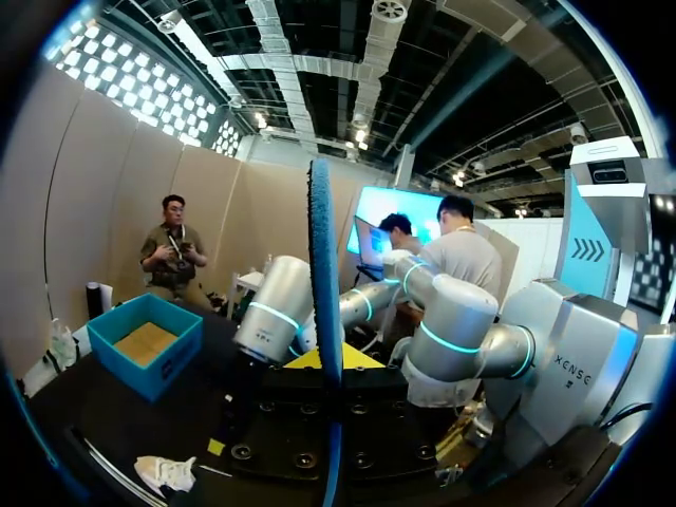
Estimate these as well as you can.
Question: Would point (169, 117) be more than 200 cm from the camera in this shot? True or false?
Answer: true

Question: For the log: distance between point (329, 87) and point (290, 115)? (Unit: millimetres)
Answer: About 1435 mm.

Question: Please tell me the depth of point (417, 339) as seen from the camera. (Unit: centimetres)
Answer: Its depth is about 35 cm.

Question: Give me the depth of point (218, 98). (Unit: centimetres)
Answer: Maybe 444 cm.

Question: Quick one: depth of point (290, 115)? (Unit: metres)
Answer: I'd say 4.93 m.

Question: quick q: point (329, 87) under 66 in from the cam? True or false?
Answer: false

